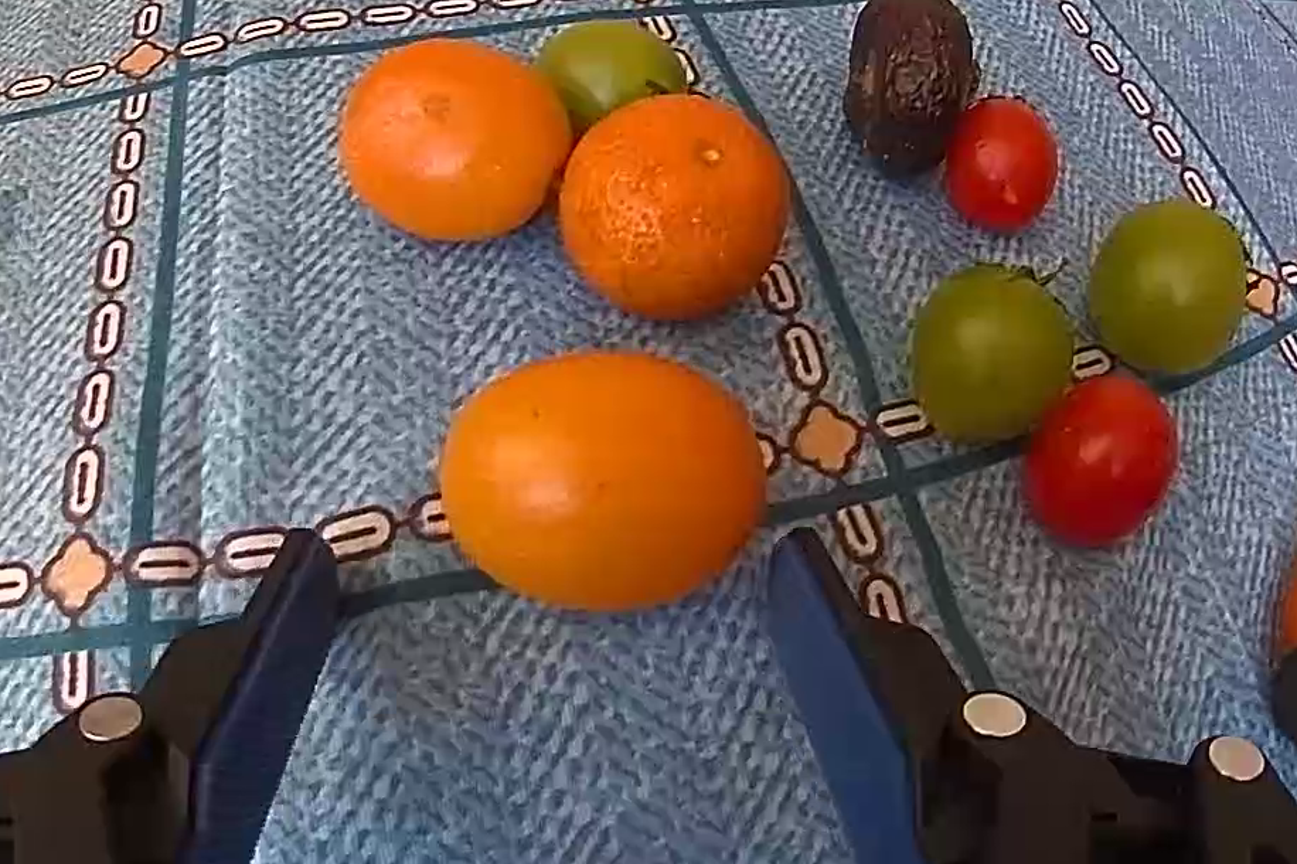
[request] Would pushing the smooth orange at (x=601, y=478) to the left, as seen from the camera, move it toward the dark avocado?
[reply] No
[request] From the camera's view, which side of the dark avocado should I push, left or right, to slide it toward the smooth orange at (x=601, y=478)?
[reply] Right
[request] If the two objects were slid sideways until they lined up along the camera's line of sight, which would block the other from view, the smooth orange at (x=601, y=478) or the dark avocado?
[reply] The smooth orange
[request] Advising a photographer using on-camera flash on two matching objects: which risks being overexposed, the smooth orange at (x=601, y=478) or the green tomato at (x=609, y=64)?
[reply] The smooth orange
